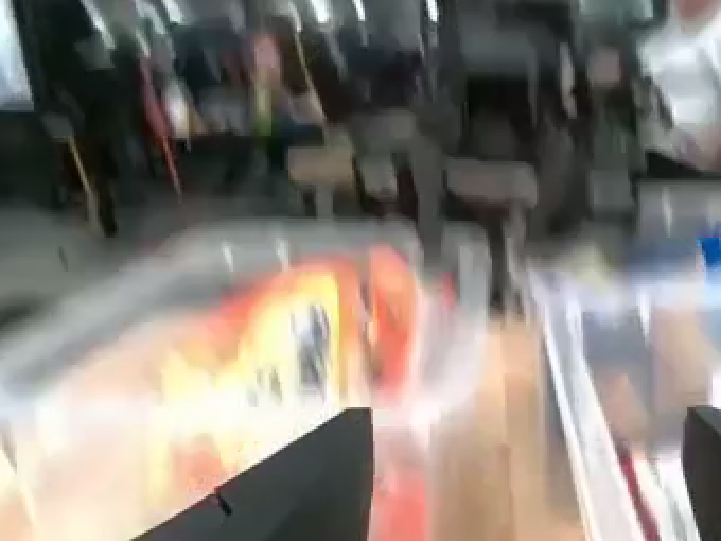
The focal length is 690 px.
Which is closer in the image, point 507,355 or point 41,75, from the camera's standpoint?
point 507,355

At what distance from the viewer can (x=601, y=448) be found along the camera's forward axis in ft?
0.661

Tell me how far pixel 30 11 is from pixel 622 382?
4.940 meters

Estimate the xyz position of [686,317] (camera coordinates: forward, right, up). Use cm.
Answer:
(32.9, 16.6, -2.3)

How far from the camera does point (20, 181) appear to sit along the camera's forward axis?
4.849m

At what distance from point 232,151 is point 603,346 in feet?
14.390

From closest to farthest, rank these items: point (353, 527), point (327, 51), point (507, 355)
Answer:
point (353, 527)
point (507, 355)
point (327, 51)

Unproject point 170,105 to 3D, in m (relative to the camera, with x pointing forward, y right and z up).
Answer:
(4.537, -1.144, 1.013)

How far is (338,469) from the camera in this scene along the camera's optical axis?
84 millimetres

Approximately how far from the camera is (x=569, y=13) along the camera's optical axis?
44.1cm

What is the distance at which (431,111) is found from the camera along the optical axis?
447 millimetres

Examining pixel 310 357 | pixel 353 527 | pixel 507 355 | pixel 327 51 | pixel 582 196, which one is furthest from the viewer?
pixel 327 51

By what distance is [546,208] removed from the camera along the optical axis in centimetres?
42.3

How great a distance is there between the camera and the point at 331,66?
436.4cm

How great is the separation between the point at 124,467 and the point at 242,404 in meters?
0.060

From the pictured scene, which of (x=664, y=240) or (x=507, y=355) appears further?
(x=507, y=355)

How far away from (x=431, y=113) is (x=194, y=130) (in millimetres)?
4306

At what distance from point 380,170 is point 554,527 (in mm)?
251

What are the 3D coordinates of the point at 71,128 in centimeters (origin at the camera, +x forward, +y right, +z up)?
(466.3, -177.7, 87.7)

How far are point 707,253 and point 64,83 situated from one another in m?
4.768

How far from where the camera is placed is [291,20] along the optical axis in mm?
4330

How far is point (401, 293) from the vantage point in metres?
0.383

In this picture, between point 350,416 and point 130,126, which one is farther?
point 130,126
